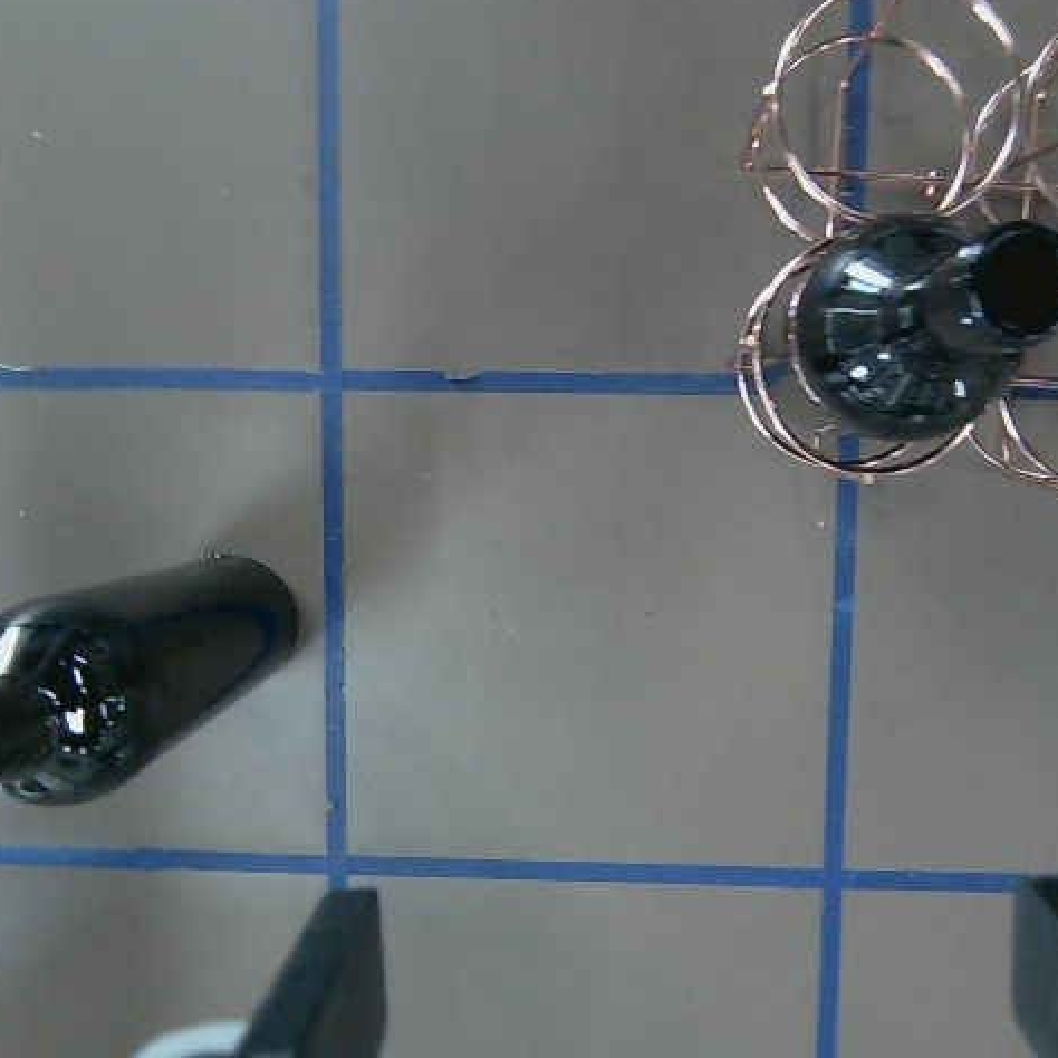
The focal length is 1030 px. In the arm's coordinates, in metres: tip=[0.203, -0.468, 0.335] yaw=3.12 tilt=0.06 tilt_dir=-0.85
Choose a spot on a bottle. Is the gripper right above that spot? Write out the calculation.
Bottle: pixel (81, 684)
Where the gripper would land: (672, 611)
Error right in the image ~ -0.194 m
Error up in the image ~ 0.001 m
Image right, in the arm's axes = (cos(yaw), sin(yaw)) = (cos(3.12), sin(3.12)) = (-1.000, 0.022)
Image up, in the arm's axes = (-sin(yaw), cos(yaw)) = (-0.022, -1.000)
Move = error right * image right + error up * image up = -0.194 * (-1.000, 0.022) + 0.001 * (-0.022, -1.000) = (0.194, -0.005) m
Target = tip + move = (0.203, -0.468) + (0.194, -0.005) = (0.397, -0.473) m
Distance to move = sqrt(0.194**2 + (-0.005)**2) = 0.194 m
Lined up (within 0.02 m)? 0.194 >= 0.02, so no
